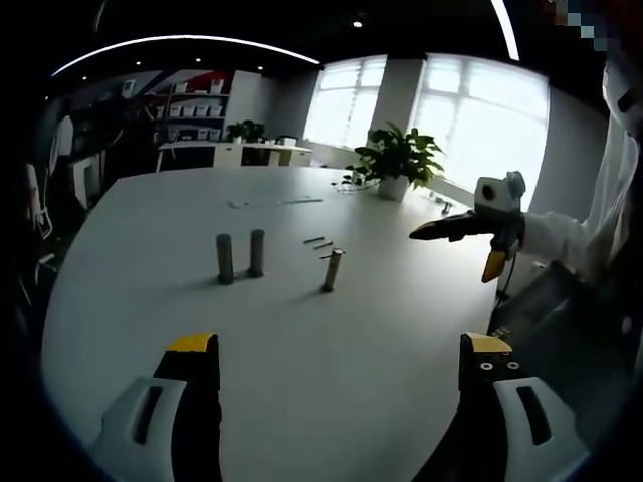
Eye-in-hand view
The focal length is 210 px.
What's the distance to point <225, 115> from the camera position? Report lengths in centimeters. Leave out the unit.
387.3
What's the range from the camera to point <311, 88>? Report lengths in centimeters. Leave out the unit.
367.8
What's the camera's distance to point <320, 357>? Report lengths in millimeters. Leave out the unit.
196
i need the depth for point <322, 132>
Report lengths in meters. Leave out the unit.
3.731
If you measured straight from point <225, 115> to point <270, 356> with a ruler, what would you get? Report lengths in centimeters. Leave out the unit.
548.9
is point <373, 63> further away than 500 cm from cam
No.
